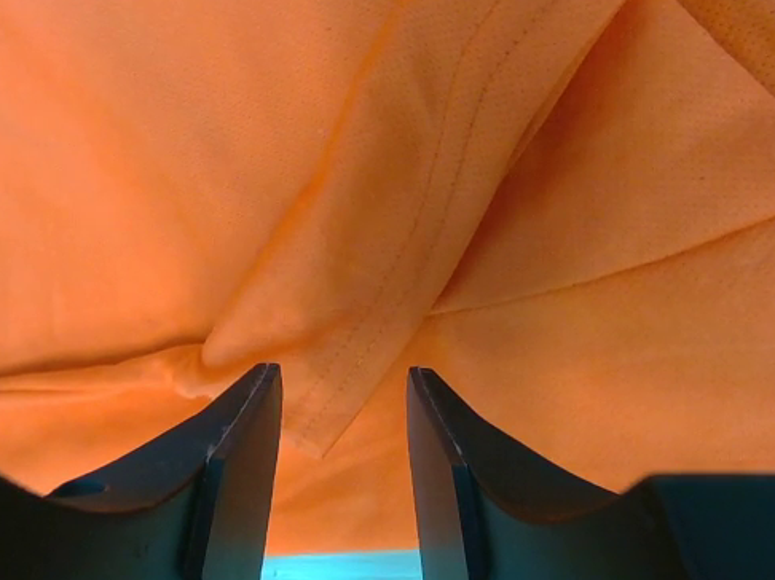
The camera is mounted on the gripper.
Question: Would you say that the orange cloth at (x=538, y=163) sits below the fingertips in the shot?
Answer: No.

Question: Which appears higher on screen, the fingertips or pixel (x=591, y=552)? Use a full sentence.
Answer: The fingertips are higher in the image.

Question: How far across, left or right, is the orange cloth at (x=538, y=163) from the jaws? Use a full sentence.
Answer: Relative to the jaws, the side-to-side position of the orange cloth is 46mm to the right.

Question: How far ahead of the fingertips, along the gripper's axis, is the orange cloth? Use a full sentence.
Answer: The forward distance from the fingertips along the tool axis to the orange cloth is 36mm.

